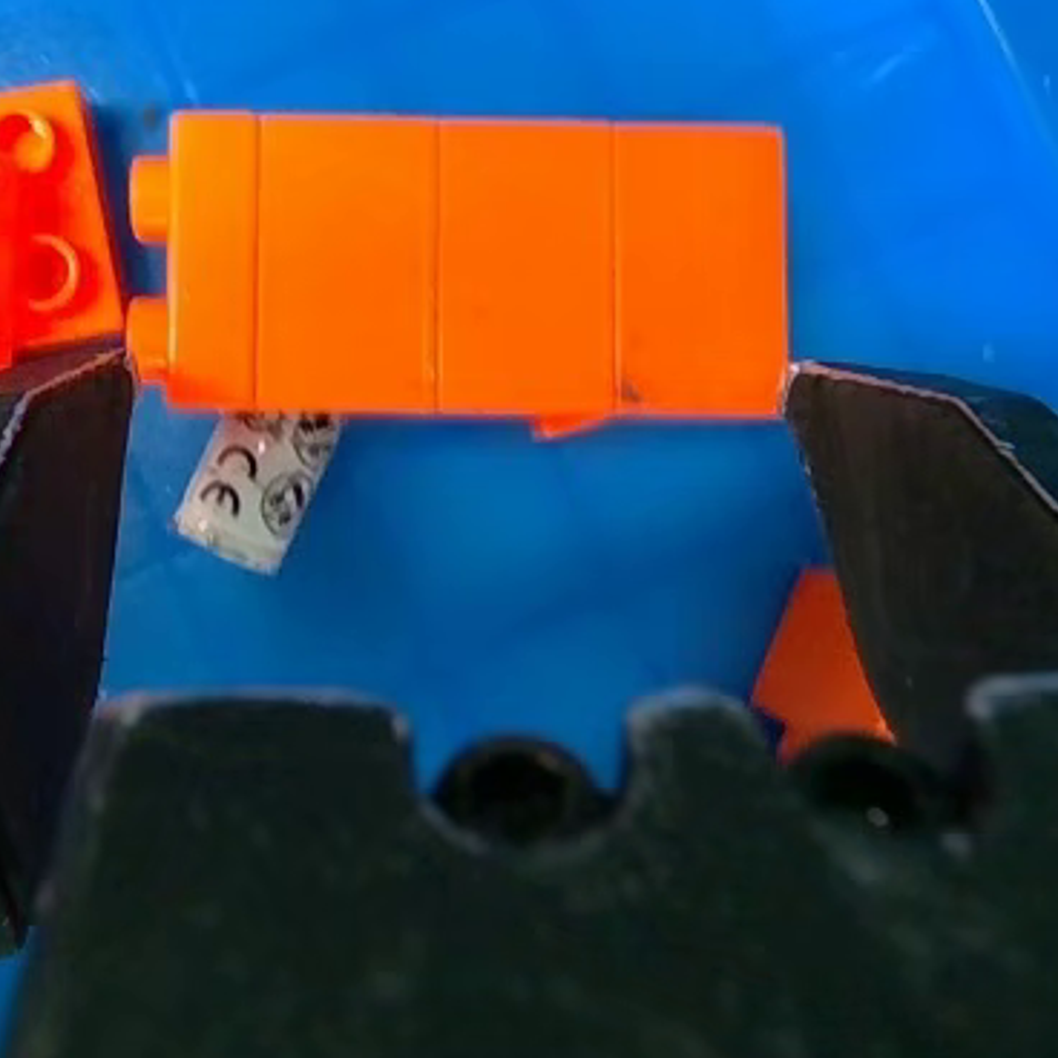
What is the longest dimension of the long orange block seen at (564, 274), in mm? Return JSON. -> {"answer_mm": 59}
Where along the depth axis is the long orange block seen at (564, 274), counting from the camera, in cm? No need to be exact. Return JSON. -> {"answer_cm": 11}
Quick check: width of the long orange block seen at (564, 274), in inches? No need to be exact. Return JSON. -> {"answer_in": 1}
